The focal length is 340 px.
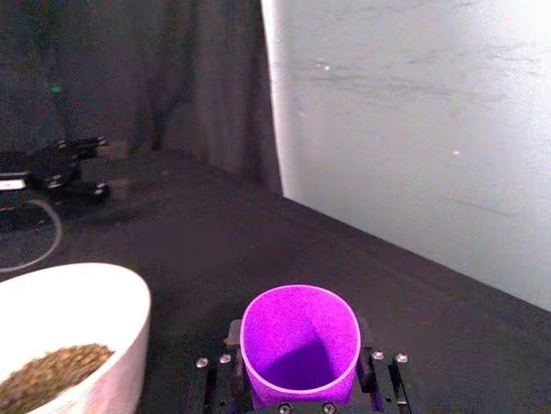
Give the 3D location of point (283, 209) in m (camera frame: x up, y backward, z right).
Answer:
(-0.002, -0.509, 0.013)

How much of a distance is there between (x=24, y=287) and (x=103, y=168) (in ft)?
1.883

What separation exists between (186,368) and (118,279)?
88 mm

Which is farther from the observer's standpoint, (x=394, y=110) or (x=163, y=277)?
(x=394, y=110)

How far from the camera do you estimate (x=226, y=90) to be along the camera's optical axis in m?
0.892

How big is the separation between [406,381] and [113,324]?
8.56 inches

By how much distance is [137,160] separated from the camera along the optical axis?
0.788 m

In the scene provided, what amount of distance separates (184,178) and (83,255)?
0.273 m

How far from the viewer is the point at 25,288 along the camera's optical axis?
0.241 meters

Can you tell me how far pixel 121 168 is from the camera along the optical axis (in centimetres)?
74.5

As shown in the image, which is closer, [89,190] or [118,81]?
[89,190]

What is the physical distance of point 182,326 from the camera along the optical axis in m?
0.304

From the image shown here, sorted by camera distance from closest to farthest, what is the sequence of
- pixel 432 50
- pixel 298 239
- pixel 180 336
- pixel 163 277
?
1. pixel 180 336
2. pixel 163 277
3. pixel 298 239
4. pixel 432 50

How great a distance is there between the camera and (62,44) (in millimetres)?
692

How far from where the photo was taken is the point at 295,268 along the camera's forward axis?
0.372 m

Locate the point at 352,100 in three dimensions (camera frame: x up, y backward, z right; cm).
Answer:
(23.7, -75.0, 17.2)

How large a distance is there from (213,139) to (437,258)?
62.6 cm

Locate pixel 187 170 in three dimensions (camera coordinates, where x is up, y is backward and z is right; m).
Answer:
(0.078, -0.708, -0.183)

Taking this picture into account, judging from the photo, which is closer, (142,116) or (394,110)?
(394,110)

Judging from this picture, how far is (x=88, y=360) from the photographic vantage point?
0.811ft

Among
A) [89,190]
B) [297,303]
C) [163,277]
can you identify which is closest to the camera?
[297,303]

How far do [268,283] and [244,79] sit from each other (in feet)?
2.149

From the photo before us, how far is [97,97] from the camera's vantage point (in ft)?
2.500
